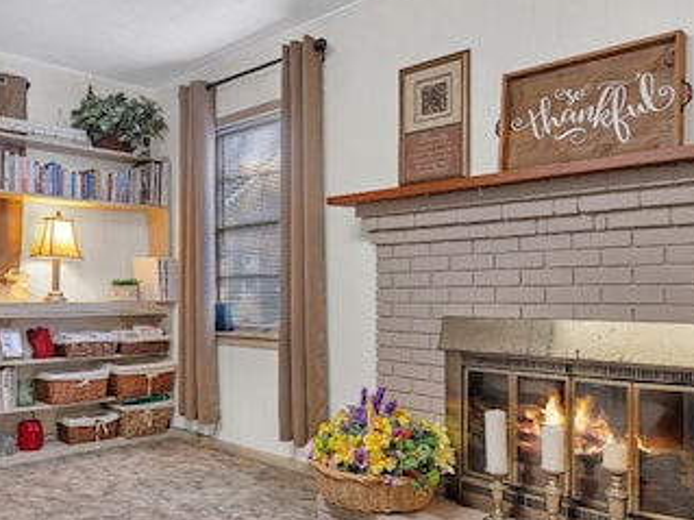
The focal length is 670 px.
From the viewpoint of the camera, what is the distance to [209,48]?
4224mm

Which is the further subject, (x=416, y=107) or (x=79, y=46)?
(x=79, y=46)

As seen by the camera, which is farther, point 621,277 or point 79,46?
point 79,46

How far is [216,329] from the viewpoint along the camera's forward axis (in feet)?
14.3

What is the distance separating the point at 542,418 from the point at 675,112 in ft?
4.06

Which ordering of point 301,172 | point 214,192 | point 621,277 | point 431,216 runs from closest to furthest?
point 621,277, point 431,216, point 301,172, point 214,192

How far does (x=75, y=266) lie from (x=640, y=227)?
136 inches

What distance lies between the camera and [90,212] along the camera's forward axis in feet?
14.8

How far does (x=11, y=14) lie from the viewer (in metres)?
3.52

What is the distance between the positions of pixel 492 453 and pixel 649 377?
633mm

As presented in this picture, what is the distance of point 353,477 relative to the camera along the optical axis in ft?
9.04

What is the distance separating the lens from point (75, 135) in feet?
13.9

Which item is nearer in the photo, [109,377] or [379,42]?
[379,42]

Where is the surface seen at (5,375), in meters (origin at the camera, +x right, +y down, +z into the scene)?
(-2.07, 0.70, 3.78)

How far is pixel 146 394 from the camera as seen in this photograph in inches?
172

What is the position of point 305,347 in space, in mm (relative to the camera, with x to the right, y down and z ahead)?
(-239, 474, 3656)

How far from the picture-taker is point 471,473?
2.95 m

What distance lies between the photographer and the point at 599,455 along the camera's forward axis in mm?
2668

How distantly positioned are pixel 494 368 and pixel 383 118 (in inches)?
55.2

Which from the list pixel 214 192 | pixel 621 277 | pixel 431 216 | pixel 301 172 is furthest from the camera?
pixel 214 192

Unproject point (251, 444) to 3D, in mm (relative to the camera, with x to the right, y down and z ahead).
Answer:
(-611, 1159, 4137)

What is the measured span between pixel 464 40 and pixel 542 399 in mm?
1658

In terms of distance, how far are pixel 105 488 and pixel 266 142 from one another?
2.28m
